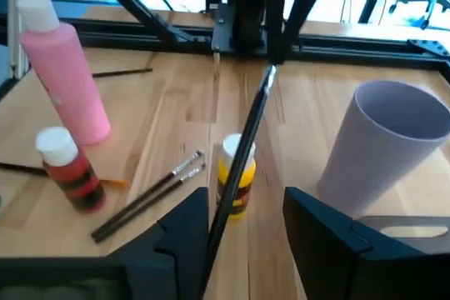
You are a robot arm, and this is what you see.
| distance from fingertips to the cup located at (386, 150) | 15.1 centimeters |
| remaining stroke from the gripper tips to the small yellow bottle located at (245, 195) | 12.9 centimeters |
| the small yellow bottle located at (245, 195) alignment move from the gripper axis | 0.8 centimeters right, 7.5 centimeters down |
